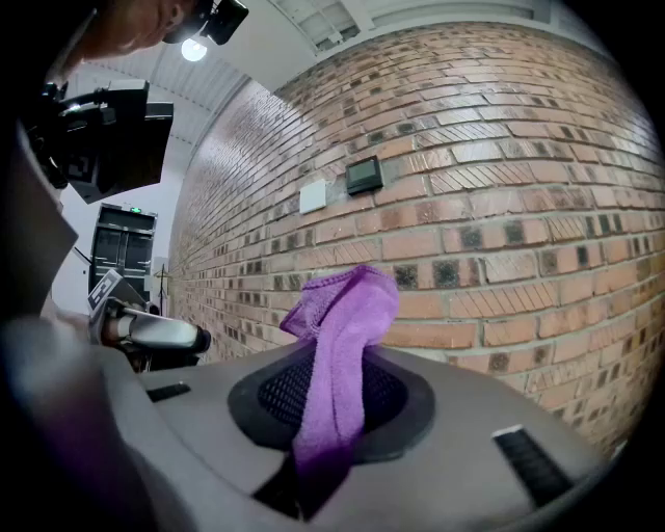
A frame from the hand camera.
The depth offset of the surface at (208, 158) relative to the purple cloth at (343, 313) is 1440 mm.
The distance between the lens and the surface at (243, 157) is 797 mm.
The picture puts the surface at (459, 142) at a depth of 244 mm.
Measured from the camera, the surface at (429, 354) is 256 mm away.
